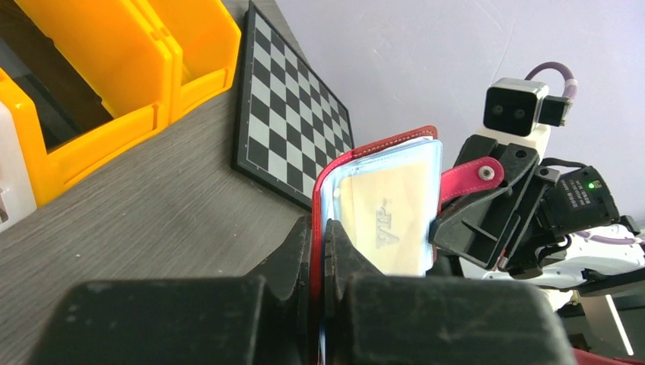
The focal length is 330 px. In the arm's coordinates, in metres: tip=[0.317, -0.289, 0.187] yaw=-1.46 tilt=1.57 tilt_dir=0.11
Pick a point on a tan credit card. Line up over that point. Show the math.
Tan credit card: at (382, 197)
Spot straight below the gripper: (116, 304)
Offset right in the image ≈ 0.033 m
Offset up in the image ≈ 0.026 m
Image right, in the arm's axes = (cos(yaw), sin(yaw)) = (cos(-1.46), sin(-1.46)) = (0.111, -0.994)
Image up, in the arm's axes = (-sin(yaw), cos(yaw)) = (0.994, 0.111)
Move = offset right × image right + offset up × image up = 0.033 × (0.111, -0.994) + 0.026 × (0.994, 0.111) = (0.030, -0.030) m
Target = tip + move = (0.317, -0.289) + (0.030, -0.030) = (0.347, -0.319) m
Distance to move = √(0.030² + (-0.030)²) = 0.042 m
Lined up to begin with (within 0.02 m)? 0.042 ≥ 0.02, so no
